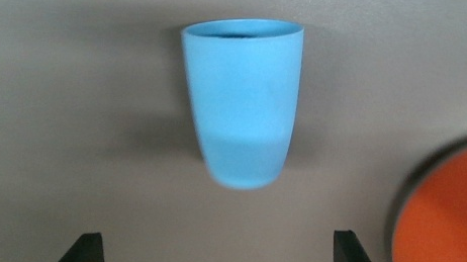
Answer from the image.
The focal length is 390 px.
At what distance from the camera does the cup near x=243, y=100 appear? 24.8 cm
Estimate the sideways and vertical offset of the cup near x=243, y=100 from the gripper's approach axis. Right by 1.0 cm, up by 4.7 cm
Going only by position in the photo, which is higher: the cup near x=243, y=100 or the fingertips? The cup near x=243, y=100
